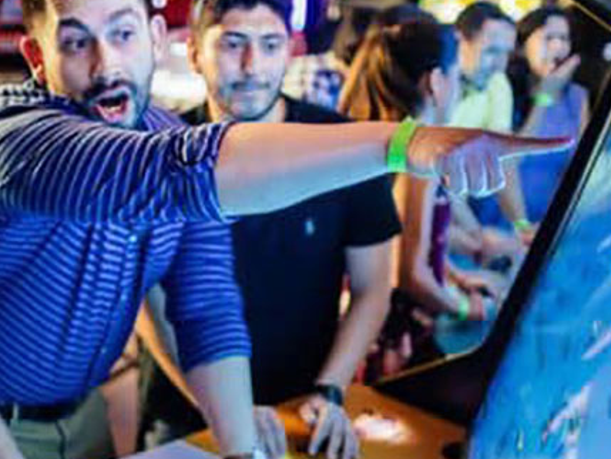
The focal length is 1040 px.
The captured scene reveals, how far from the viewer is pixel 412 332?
2.91 m

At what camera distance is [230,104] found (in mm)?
2168

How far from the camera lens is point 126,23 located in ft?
5.35

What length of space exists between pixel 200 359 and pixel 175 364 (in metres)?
0.17

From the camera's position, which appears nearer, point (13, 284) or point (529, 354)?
point (529, 354)

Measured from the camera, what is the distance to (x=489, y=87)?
4.03m

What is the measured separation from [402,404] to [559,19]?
109 inches

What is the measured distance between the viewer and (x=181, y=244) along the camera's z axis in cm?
182

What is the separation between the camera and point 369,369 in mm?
2860

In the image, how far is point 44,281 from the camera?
1.68 metres

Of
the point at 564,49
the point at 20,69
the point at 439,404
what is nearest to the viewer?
the point at 439,404

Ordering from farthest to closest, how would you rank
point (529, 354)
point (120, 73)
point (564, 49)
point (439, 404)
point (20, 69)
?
point (20, 69), point (564, 49), point (439, 404), point (120, 73), point (529, 354)

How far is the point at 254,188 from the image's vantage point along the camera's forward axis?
1091 mm

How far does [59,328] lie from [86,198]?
596 millimetres

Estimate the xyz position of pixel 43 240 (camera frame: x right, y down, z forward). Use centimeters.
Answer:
(-43, 2, 166)

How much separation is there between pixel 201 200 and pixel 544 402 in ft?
1.41

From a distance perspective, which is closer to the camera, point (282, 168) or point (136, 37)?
point (282, 168)

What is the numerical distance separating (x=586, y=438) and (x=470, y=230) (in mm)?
2697

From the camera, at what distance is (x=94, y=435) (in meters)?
1.91

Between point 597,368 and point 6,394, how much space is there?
1.12 m

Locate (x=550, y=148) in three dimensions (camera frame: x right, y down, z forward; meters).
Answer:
(0.23, -0.08, 1.02)

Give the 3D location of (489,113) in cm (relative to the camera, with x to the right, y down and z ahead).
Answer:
(70, -44, 407)

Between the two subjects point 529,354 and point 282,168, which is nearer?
point 282,168
